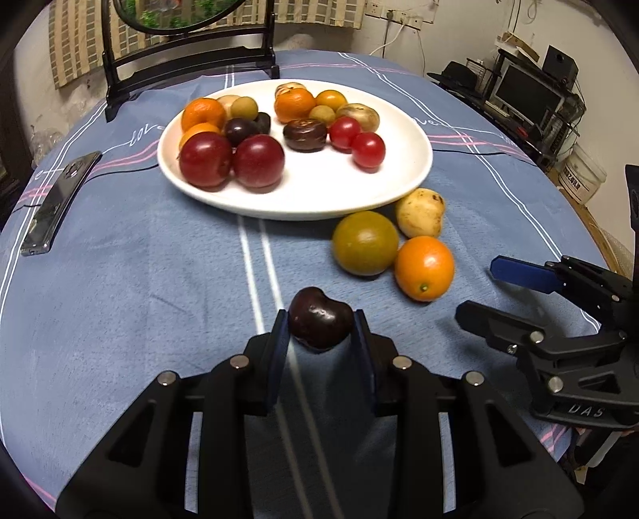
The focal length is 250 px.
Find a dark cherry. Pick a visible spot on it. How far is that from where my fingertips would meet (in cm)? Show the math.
Where the fingertips would meet: at (318, 317), depth ≈ 13.1 cm
Dark cherry: at (321, 322), depth ≈ 10.7 cm
Ahead = object depth - fingertip depth = 10.7 - 13.1 = -2.4 cm
Right of the fingertips ≈ 0.1 cm
Down from the fingertips ≈ -0.4 cm
Straight-line distance = √(ahead² + right² + down²) = √((-2.4)² + 0.1² + (-0.4)²) = 2.4 cm
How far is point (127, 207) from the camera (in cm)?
16.0
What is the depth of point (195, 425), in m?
0.089
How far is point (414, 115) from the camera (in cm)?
30.8
